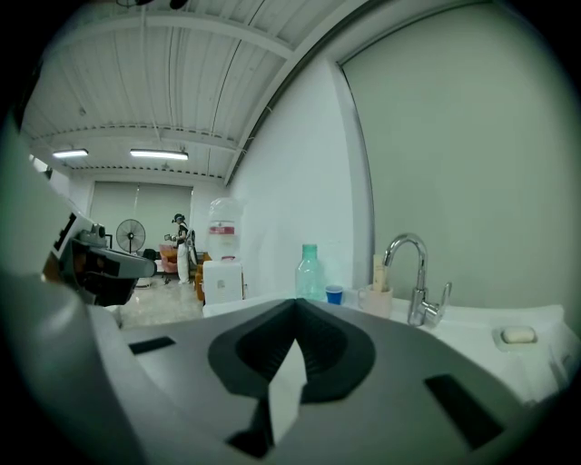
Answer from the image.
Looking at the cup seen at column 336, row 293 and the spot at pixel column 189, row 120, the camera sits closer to the cup seen at column 336, row 293.
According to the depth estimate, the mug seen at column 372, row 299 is 36 cm from the camera.
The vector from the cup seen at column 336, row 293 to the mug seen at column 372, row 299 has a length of 13 cm.
